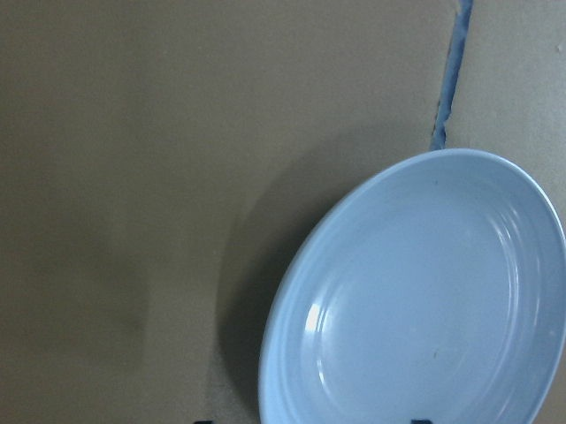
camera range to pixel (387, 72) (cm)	20.3
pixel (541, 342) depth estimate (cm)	25.8
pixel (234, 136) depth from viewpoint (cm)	17.7
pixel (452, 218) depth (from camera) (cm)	22.9
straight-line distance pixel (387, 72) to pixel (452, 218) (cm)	8.8
